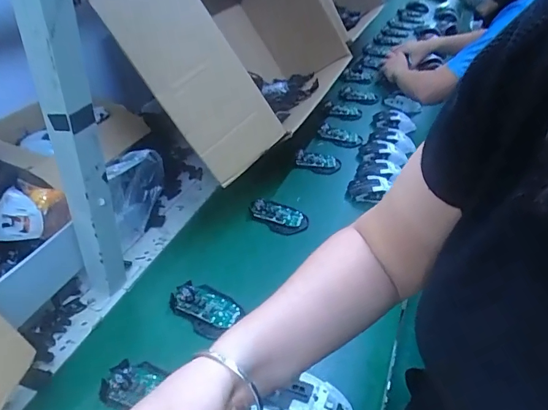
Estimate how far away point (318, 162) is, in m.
0.961
